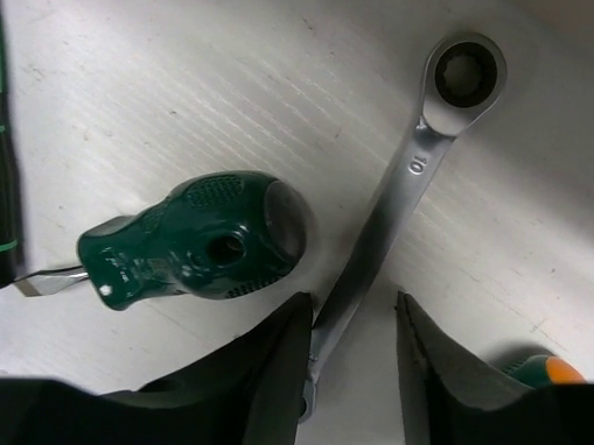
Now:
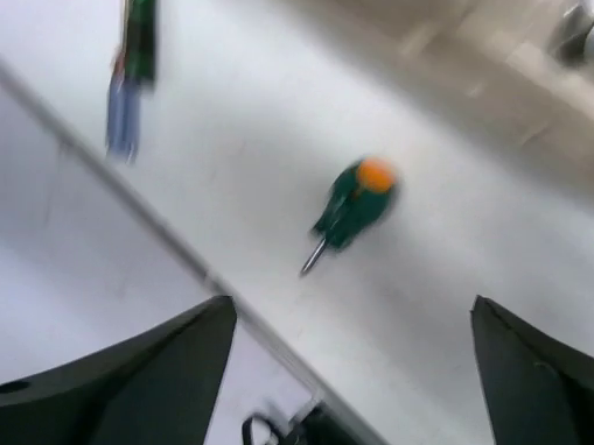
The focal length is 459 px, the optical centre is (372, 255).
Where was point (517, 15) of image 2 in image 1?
out of view
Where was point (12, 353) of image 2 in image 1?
out of view
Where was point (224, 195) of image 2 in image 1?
hidden
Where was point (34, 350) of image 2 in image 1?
out of view
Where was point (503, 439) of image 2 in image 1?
on the gripper
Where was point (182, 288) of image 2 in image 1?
out of view
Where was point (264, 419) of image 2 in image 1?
out of view
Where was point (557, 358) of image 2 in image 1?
on the gripper
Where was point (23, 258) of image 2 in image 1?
out of view
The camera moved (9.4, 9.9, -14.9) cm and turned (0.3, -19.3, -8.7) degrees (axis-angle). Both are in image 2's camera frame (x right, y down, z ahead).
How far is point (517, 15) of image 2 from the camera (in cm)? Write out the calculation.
Match in image 1: out of view, so can't triangulate
Estimated depth ~ 22.3 cm
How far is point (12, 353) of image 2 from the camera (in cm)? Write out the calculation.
Match in image 1: out of view, so can't triangulate
Estimated depth ~ 51.6 cm
